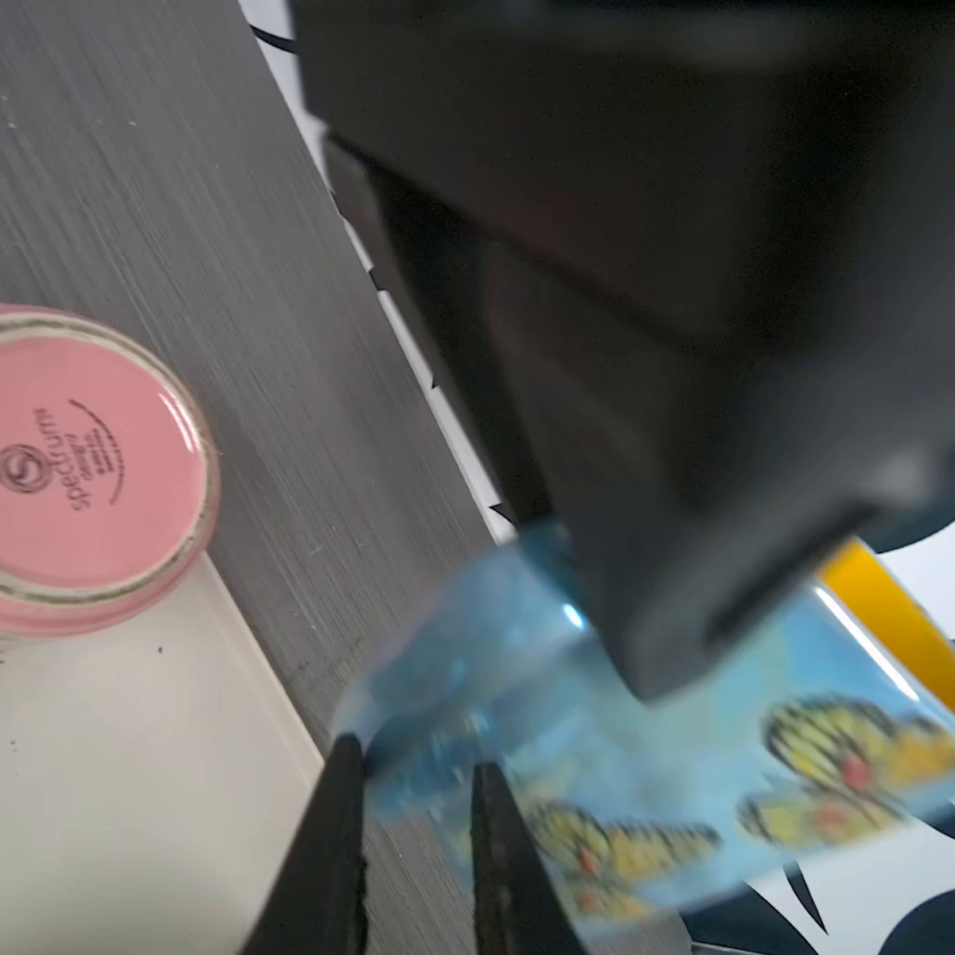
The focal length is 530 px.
Question: If the pink mug were shoved to the right across the picture, would it head toward the middle or the edge? Return JSON.
Answer: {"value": "the middle"}

Question: Viewed in portrait after a clockwise quarter-turn, does the pink mug lie toward the top or bottom? Return JSON.
Answer: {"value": "top"}

